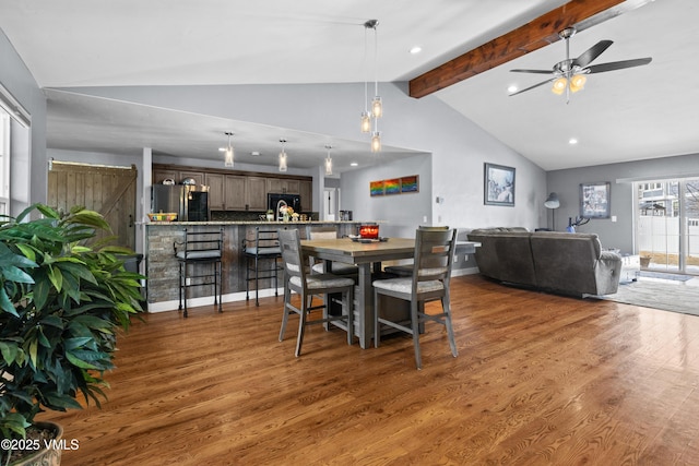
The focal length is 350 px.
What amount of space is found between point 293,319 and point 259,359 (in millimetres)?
1114

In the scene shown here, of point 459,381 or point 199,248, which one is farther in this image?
point 199,248

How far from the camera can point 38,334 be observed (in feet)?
3.30

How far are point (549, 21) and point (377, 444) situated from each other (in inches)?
175

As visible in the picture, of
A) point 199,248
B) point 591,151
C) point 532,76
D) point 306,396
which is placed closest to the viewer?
point 306,396

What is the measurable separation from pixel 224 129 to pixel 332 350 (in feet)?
10.8

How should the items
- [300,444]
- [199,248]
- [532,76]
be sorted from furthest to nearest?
1. [532,76]
2. [199,248]
3. [300,444]

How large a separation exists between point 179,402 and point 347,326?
139 centimetres

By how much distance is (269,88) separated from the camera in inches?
174

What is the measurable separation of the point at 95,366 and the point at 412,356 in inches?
82.9

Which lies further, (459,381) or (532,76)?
(532,76)

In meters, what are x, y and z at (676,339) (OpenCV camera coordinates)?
(2.81, 0.92, 3.03)

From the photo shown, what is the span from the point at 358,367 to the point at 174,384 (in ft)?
3.95

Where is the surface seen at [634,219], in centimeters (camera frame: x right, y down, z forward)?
(598, -28, 741)

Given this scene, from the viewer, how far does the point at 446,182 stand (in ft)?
21.1

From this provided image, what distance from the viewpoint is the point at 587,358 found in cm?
264

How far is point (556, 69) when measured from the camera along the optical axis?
3.63m

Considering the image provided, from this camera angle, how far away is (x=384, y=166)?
7352 millimetres

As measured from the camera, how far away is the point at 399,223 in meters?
6.91

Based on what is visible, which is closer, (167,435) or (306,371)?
(167,435)

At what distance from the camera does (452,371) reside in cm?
242

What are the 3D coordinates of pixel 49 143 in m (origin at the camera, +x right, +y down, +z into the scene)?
(-4.53, -1.35, 5.33)

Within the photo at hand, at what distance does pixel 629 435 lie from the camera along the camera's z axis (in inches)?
66.7
